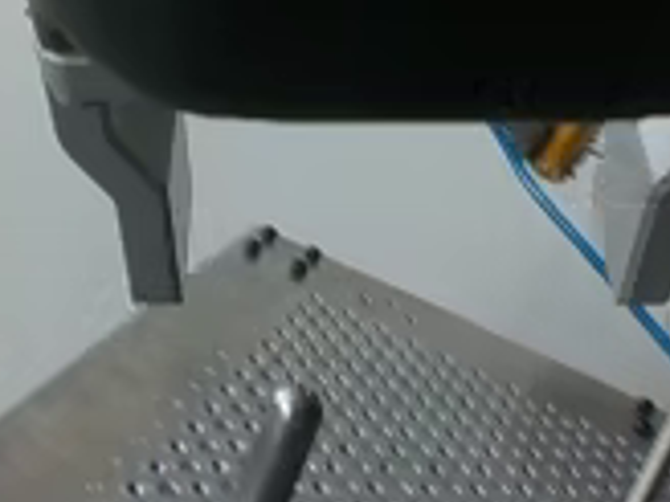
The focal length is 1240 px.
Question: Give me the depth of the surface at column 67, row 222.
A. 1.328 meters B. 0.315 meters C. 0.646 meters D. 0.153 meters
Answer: A

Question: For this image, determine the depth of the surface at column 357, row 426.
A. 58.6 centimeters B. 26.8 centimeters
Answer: A

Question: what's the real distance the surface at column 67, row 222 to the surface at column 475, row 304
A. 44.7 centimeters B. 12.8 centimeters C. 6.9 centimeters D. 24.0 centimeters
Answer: A

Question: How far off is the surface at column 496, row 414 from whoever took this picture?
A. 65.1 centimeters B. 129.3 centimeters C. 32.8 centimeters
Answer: A

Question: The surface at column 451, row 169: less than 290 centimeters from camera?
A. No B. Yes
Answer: B

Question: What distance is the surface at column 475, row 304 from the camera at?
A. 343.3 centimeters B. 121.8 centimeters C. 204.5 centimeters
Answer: B

